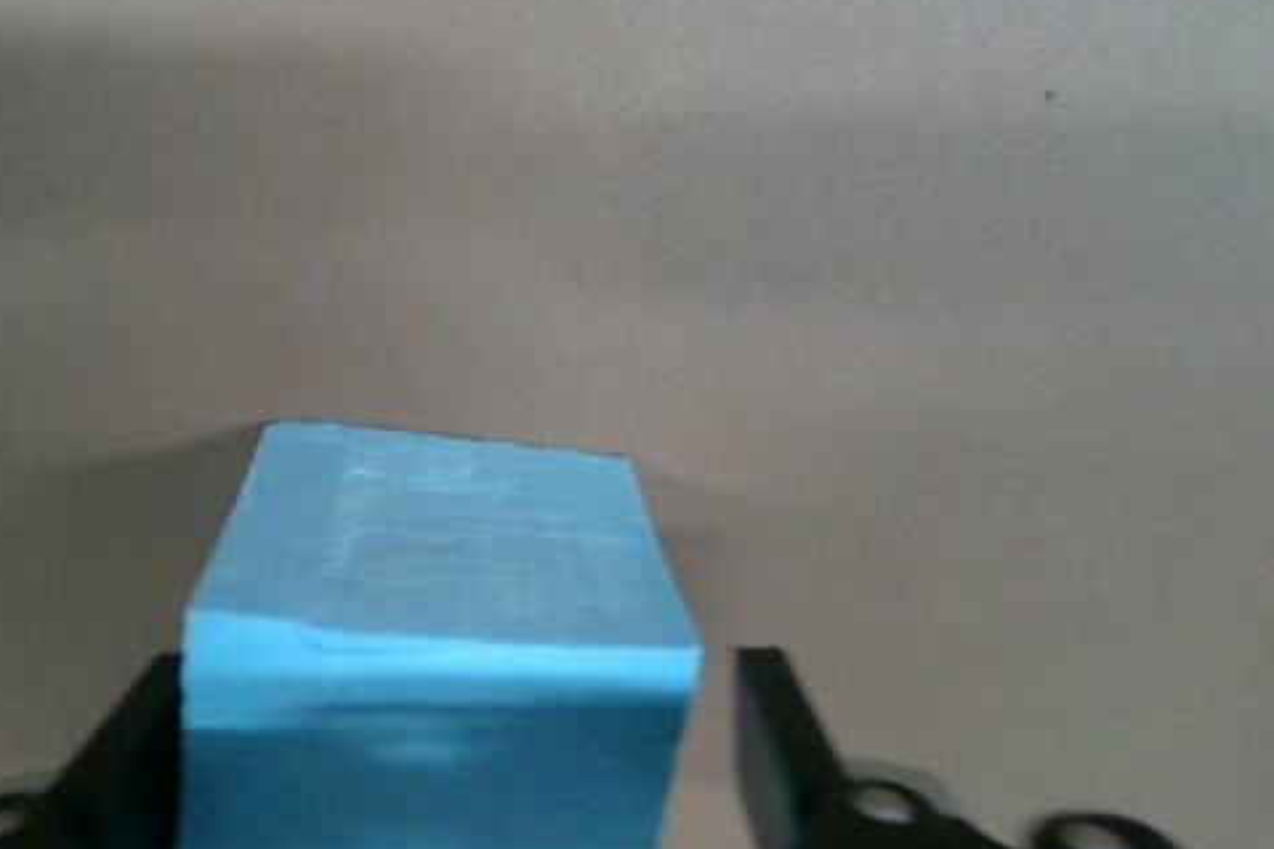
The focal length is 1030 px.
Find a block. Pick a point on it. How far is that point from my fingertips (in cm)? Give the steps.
Where the fingertips would meet: pixel (473, 682), depth: about 16.4 cm
Block: pixel (442, 656), depth: about 12.0 cm
Forward = object depth - fingertip depth = 12.0 - 16.4 = -4.4 cm
Right of the fingertips: about -0.1 cm
Down from the fingertips: about -1.9 cm
Total distance = sqrt(forward^2 + right^2 + down^2) = sqrt((-4.4)^2 + (-0.1)^2 + (-1.9)^2) = 4.8 cm
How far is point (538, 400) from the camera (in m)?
0.176
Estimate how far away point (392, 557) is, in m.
0.136
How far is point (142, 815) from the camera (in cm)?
12.6
